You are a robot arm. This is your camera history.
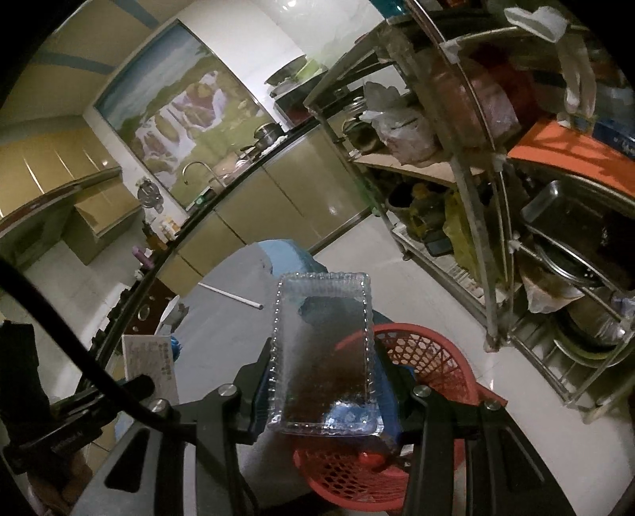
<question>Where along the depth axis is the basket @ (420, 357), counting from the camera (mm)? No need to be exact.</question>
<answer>317 millimetres</answer>
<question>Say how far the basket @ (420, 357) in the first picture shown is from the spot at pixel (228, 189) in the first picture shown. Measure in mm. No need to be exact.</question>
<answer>1501 millimetres</answer>
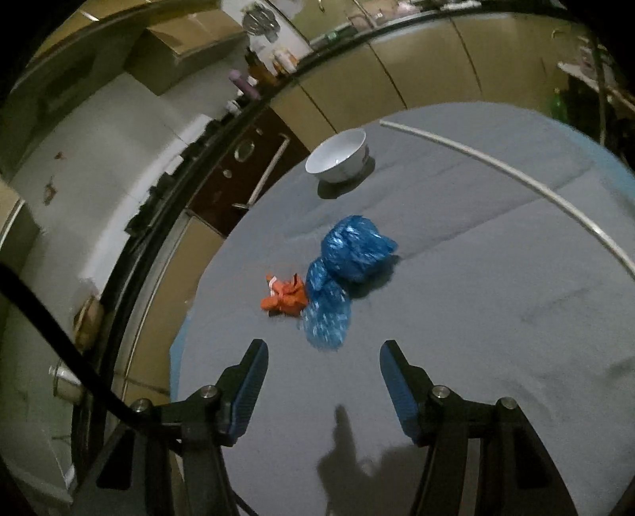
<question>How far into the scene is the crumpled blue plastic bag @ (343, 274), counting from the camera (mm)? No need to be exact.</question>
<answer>244 millimetres</answer>
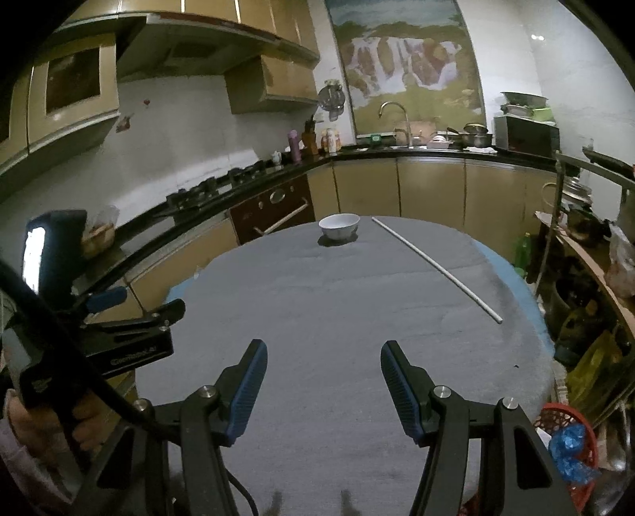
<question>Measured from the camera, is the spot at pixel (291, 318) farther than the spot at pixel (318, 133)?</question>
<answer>no</answer>
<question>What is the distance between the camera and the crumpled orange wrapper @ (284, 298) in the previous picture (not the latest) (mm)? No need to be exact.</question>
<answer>305 millimetres</answer>
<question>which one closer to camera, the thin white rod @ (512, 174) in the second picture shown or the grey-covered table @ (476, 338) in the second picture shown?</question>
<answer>the grey-covered table</answer>
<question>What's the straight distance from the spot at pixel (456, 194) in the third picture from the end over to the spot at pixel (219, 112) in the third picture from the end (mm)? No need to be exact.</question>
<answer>2003 millimetres</answer>
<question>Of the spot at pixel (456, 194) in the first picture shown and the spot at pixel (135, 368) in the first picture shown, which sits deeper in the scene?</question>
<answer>the spot at pixel (456, 194) in the first picture shown</answer>
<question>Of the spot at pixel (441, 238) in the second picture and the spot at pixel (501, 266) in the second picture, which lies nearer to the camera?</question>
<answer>the spot at pixel (501, 266) in the second picture</answer>
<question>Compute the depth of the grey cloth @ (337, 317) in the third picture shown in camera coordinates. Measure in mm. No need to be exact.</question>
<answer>430 millimetres</answer>
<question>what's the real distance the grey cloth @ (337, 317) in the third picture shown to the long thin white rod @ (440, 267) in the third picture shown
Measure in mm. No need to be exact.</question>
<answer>258 millimetres</answer>
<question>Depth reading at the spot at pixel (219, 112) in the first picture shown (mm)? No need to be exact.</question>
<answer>1585 millimetres</answer>
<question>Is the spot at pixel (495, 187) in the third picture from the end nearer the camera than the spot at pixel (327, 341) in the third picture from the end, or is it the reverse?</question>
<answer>the spot at pixel (327, 341) in the third picture from the end</answer>
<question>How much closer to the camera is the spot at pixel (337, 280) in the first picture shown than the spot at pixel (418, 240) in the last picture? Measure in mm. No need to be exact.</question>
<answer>512 millimetres</answer>
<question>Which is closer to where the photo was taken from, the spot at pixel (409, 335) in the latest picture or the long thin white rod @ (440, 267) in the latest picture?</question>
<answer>the spot at pixel (409, 335) in the latest picture</answer>
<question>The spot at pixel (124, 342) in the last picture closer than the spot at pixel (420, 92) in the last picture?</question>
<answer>yes</answer>
